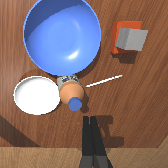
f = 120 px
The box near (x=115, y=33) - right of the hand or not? Yes.
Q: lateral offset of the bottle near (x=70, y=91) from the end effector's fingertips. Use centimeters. Left by 2.1 centimeters.
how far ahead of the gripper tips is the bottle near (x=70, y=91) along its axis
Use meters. About 0.188 meters.
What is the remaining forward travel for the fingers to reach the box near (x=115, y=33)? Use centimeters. About 31.6 centimeters.
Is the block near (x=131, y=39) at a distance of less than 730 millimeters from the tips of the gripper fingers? Yes.
